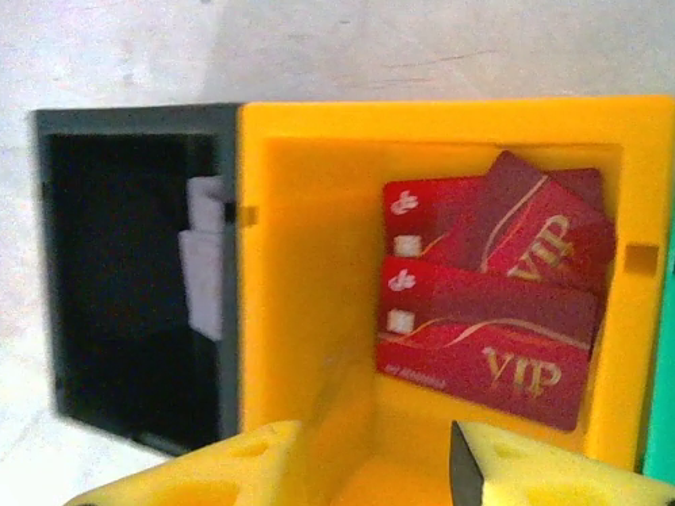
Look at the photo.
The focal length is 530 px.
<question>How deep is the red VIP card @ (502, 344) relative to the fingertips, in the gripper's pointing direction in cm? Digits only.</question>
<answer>9.9</answer>
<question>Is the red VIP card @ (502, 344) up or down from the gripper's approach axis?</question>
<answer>down</answer>
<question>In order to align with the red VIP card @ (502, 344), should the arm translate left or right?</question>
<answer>right</answer>
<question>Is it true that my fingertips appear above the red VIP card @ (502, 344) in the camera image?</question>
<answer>no</answer>
